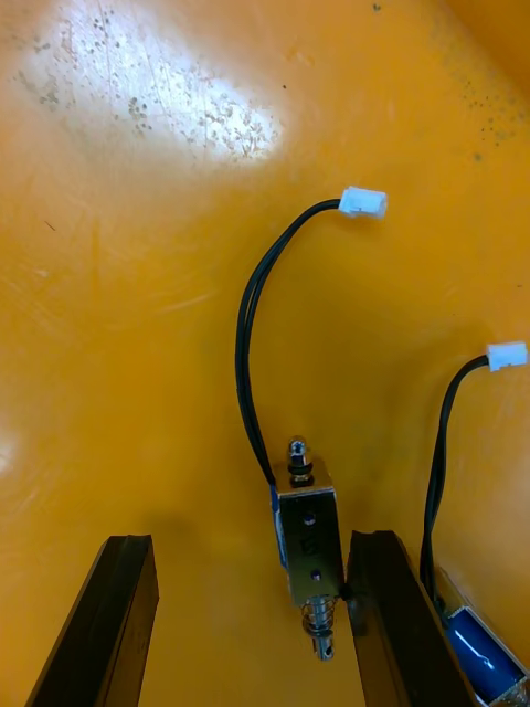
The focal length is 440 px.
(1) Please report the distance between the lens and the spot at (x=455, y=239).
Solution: 10.1 cm.
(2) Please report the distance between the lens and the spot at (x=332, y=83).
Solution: 9.3 cm.
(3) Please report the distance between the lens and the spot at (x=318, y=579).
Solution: 10.3 cm.
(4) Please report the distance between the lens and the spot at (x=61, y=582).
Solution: 11.9 cm.
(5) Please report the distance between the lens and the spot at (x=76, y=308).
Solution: 10.3 cm.
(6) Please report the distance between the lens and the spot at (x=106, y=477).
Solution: 11.2 cm.
